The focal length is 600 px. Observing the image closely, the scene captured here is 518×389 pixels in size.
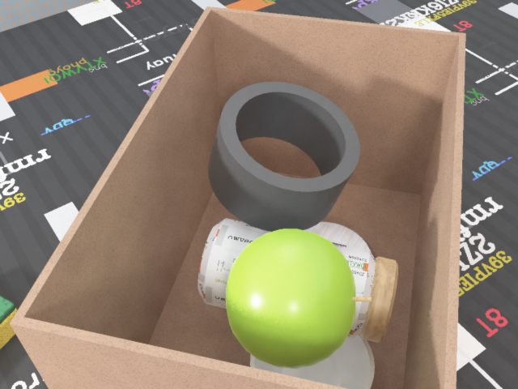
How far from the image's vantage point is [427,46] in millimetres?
450

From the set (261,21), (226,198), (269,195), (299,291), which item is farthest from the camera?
(261,21)

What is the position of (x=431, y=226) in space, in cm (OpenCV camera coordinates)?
(11.8, 2.2, 41.0)

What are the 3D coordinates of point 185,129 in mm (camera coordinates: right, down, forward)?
(-56, -50, 461)

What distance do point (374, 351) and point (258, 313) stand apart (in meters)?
0.171

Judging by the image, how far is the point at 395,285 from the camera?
382 mm

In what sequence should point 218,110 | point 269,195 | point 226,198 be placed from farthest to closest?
point 218,110 → point 226,198 → point 269,195

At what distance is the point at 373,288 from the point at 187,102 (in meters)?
0.196

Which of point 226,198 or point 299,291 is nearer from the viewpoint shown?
point 299,291

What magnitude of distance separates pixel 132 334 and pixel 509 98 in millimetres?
483

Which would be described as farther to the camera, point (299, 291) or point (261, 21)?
point (261, 21)

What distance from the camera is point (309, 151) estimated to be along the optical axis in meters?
0.453

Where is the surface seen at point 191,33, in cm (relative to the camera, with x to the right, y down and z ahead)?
(-5.1, -12.1, 45.0)

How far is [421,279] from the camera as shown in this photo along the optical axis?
1.384 ft

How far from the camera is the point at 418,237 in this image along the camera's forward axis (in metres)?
0.501

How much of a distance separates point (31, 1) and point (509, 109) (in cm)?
61.0

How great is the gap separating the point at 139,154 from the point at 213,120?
15.8 cm

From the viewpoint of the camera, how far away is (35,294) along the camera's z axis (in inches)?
11.33

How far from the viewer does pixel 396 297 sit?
1.573 feet

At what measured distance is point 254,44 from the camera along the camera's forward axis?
1.597ft

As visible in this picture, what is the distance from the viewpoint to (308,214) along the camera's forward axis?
395mm

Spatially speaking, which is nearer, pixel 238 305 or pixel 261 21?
pixel 238 305

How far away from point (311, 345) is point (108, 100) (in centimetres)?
45.6
